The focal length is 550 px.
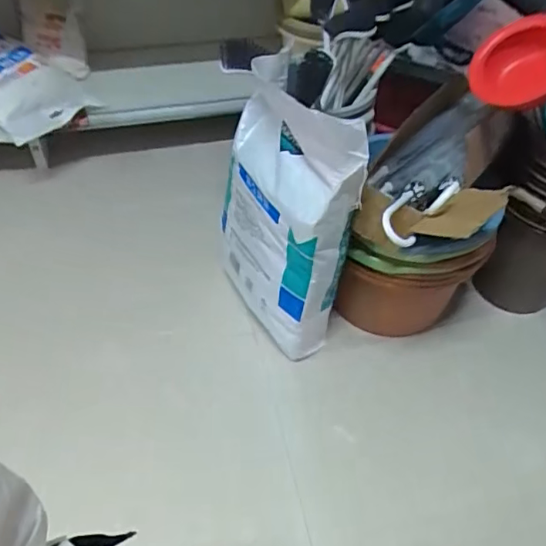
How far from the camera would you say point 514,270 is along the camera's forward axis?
1313mm

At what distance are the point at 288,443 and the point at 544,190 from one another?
776 mm

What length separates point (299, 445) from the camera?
4.043ft

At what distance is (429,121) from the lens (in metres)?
1.134

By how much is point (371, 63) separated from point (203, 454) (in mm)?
1023

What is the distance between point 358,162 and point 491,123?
357 millimetres

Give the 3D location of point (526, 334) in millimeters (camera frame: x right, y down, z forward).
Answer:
(566, 137, 1210)

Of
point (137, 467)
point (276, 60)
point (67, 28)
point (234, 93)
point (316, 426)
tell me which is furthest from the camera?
point (67, 28)

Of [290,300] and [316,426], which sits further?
[316,426]

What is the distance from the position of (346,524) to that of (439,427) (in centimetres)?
29.6

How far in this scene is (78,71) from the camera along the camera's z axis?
1.745 metres

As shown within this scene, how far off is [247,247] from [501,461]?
71.3 centimetres

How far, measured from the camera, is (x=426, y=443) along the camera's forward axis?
1.191m

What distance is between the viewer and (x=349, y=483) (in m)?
1.207

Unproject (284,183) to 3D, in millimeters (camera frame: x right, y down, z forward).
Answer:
(22, -172, 1055)

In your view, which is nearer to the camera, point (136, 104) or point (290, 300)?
point (290, 300)

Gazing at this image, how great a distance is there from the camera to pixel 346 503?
120.3 centimetres

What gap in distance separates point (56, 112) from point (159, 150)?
326 mm

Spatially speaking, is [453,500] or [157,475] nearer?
[453,500]

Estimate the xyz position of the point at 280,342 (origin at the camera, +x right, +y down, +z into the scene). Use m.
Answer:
(0.016, 0.155, 1.214)

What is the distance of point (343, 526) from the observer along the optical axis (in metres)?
1.196

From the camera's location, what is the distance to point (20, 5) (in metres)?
1.924

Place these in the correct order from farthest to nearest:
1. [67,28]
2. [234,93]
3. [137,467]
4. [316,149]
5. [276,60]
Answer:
[67,28]
[234,93]
[137,467]
[276,60]
[316,149]
